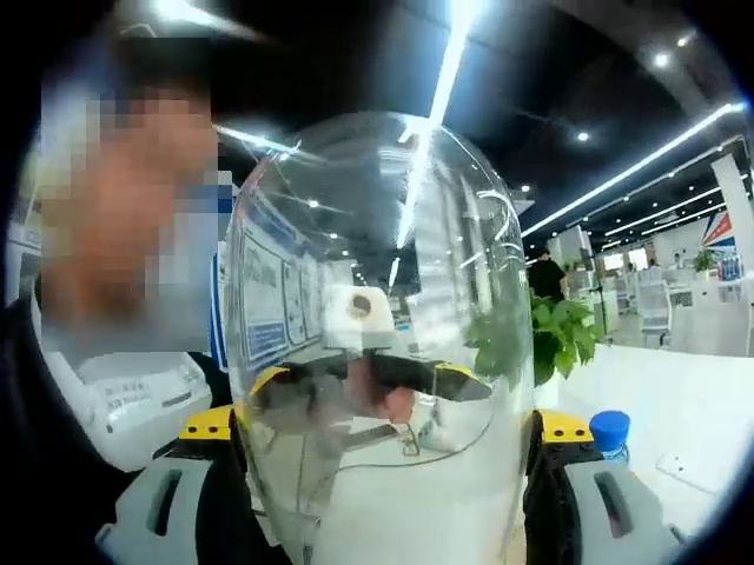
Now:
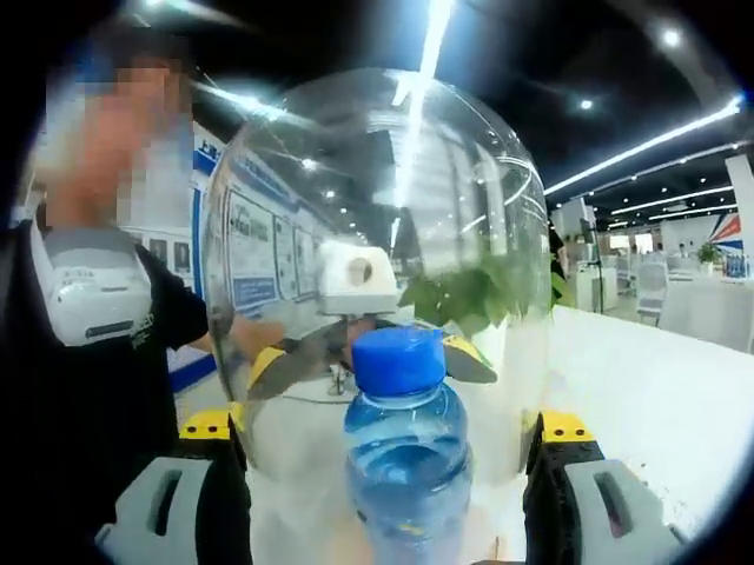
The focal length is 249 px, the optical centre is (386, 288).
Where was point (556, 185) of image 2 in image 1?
[552, 215]
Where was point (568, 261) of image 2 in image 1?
[569, 290]
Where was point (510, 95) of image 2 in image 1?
[511, 129]
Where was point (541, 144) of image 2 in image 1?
[539, 175]
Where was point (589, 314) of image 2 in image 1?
[606, 346]
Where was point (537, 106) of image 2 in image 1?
[536, 141]
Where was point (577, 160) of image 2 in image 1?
[573, 189]
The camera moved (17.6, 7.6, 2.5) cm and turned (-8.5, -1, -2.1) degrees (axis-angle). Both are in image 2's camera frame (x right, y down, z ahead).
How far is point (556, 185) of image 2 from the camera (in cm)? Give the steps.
In image 1: (552, 215)
Lens distortion: too large to triangulate
Depth by eye ≈ 350.6 cm
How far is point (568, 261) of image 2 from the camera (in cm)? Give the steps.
In image 1: (569, 290)
Lens distortion: too large to triangulate
Depth by eye ≈ 337.6 cm
